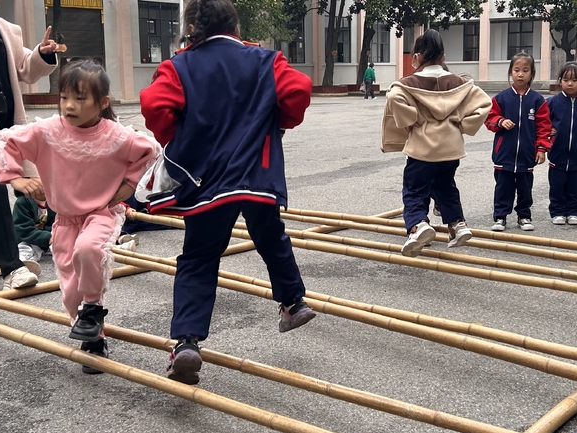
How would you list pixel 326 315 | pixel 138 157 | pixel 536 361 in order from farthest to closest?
pixel 326 315
pixel 138 157
pixel 536 361

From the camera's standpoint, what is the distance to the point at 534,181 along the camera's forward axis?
998cm

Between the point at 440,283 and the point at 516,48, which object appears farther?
the point at 516,48

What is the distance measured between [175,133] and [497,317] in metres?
2.09

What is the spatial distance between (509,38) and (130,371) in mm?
38671

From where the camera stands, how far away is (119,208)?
12.7ft

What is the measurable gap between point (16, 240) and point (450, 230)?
296 cm

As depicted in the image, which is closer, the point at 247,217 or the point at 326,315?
the point at 247,217

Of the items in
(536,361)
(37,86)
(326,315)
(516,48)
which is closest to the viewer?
(536,361)

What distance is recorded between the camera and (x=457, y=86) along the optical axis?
5770 millimetres

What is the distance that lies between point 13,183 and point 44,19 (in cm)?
2410

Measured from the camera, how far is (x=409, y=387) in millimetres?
3483

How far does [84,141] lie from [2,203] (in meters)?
1.64

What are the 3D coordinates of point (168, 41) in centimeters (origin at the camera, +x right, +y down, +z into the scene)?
(-446, -653, 3022)

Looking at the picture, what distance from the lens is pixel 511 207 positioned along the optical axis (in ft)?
22.7

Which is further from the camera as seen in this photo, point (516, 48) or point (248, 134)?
point (516, 48)

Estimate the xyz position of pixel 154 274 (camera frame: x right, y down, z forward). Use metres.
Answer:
(-0.92, 0.40, 5.60)

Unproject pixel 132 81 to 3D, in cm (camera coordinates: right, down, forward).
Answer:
(-557, -484, 2910)

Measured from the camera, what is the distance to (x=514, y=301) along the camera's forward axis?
186 inches

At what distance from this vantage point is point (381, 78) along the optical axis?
4101 cm

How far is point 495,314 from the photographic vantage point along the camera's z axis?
4471 mm

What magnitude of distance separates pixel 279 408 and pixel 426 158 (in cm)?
279

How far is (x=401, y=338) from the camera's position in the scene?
413cm
